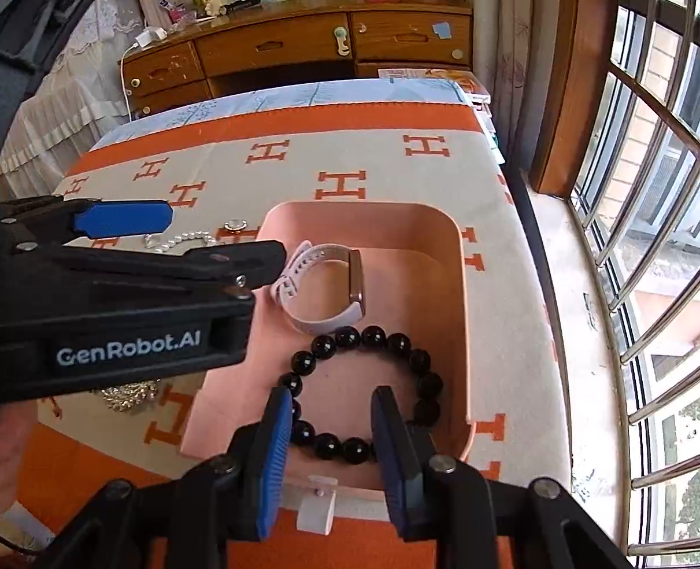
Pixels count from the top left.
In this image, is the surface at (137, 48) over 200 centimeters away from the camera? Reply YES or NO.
NO
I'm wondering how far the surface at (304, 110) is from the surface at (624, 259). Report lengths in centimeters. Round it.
70 centimeters
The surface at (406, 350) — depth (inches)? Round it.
8 inches
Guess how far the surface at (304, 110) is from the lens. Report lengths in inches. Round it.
17 inches
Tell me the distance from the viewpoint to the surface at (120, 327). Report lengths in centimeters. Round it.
7 centimeters
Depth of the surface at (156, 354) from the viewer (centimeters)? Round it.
7 centimeters
